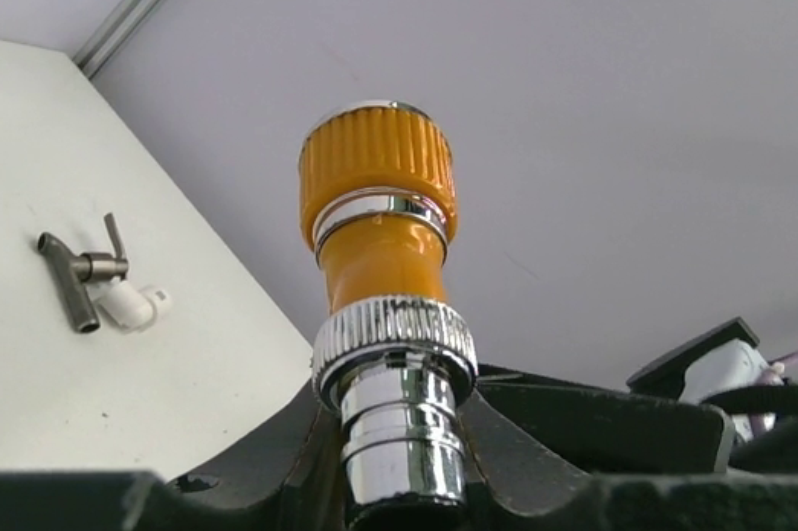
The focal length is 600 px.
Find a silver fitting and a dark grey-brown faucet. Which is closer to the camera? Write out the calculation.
Silver fitting: pixel (395, 363), depth: about 9.8 cm
Dark grey-brown faucet: pixel (74, 272), depth: about 55.1 cm
Comparison: 9.8 < 55.1
Answer: silver fitting
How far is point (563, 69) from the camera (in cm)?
76.6
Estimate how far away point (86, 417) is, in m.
0.48
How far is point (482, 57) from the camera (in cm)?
78.2
